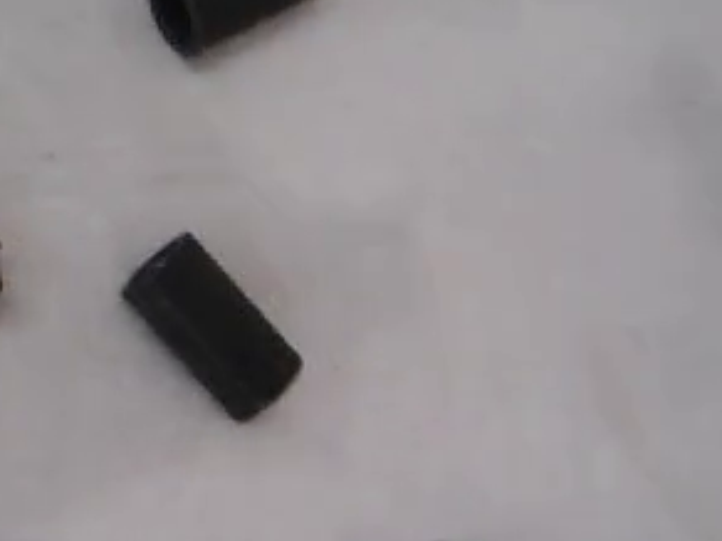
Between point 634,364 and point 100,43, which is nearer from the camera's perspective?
point 100,43

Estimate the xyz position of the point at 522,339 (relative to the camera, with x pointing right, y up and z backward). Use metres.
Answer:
(0.036, -0.016, -0.281)

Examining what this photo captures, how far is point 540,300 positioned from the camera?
11.23 inches

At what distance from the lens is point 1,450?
0.221 metres

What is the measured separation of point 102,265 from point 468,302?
85mm

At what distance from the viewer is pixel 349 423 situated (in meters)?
0.257

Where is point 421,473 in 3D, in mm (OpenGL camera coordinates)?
(13, -43, -263)

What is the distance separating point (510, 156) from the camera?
289 millimetres

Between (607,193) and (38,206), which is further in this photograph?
(607,193)

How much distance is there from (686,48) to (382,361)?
0.120 m

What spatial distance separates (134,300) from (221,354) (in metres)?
0.019

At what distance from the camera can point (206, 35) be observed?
0.245 m

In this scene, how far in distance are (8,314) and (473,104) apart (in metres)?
0.119

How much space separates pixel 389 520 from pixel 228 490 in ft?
0.121

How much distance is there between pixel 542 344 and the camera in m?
0.283

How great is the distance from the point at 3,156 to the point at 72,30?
3.1 centimetres

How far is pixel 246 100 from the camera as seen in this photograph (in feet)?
0.848

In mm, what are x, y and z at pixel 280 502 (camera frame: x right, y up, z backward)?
(-16, -47, -246)

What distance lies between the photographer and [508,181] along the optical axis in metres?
0.287

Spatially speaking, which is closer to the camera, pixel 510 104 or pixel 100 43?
pixel 100 43

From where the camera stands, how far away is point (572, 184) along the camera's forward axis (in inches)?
11.63
